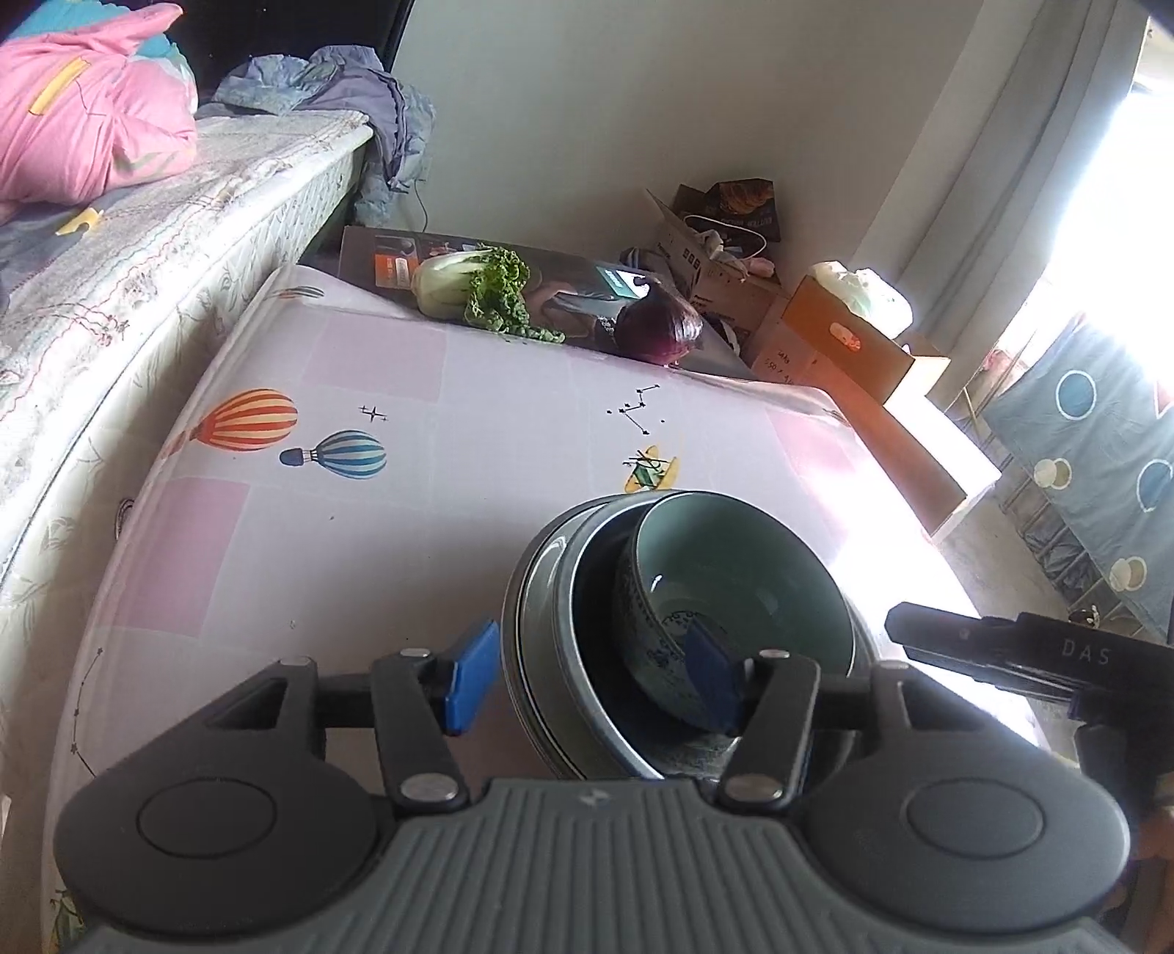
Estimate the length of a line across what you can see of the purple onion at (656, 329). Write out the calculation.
Physical size ~ 8.6 cm
Endpoints: (626, 306), (686, 353)
Size in pixels = sqrt((686 - 626)**2 + (353 - 306)**2) = 76 px
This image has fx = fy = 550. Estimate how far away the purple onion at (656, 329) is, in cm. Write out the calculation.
Depth = focal length * physical size / size in pixels = 550 * 8.6 / 76 = 62.2 cm
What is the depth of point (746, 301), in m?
1.598
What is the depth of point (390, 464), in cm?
30.3
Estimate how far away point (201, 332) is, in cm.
44.4
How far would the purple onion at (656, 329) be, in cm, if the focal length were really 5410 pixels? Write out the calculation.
Depth = focal length * physical size / size in pixels = 5410 * 8.6 / 76 = 612.2 cm
